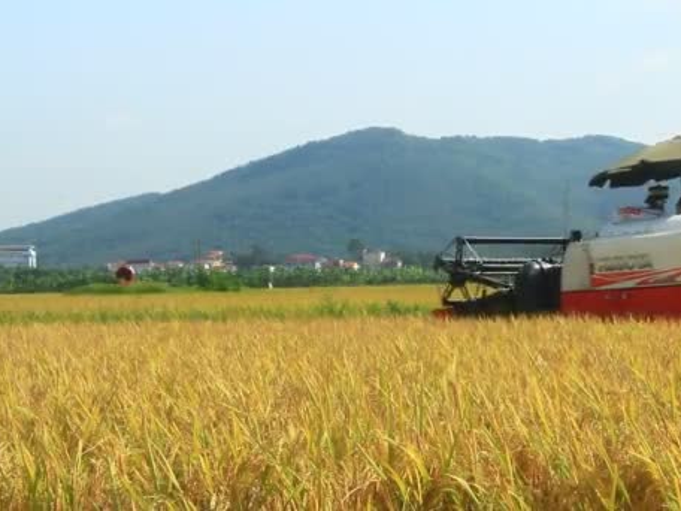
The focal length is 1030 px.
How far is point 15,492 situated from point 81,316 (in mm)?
22075

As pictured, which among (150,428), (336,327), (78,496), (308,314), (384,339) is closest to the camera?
(78,496)

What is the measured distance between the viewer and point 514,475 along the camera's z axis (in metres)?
2.90

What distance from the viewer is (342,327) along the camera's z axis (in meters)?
12.2

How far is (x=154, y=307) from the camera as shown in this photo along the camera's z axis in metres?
27.0

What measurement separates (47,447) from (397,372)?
2.45m

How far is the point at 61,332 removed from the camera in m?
13.3

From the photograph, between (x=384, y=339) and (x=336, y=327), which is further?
(x=336, y=327)

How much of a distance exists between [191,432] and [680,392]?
2.22 m

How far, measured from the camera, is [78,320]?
23.7 metres

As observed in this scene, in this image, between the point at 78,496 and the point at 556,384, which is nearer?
the point at 78,496

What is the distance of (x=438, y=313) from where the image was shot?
15.9m

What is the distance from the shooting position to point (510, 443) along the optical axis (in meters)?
3.25

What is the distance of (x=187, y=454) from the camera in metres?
3.19

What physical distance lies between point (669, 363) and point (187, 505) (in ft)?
14.4

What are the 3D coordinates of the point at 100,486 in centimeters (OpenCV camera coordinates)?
(-67, 65, 292)

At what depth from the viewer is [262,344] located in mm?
9073

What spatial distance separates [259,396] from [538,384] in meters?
1.26

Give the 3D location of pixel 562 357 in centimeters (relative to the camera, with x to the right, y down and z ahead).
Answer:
(145, 67, 670)

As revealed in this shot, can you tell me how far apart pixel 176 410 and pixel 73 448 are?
628 mm

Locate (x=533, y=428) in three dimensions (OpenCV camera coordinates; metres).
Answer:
(0.62, 0.55, 3.27)

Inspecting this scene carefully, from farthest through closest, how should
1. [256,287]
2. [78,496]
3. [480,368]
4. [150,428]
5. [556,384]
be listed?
1. [256,287]
2. [480,368]
3. [556,384]
4. [150,428]
5. [78,496]

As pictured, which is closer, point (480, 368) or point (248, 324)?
point (480, 368)
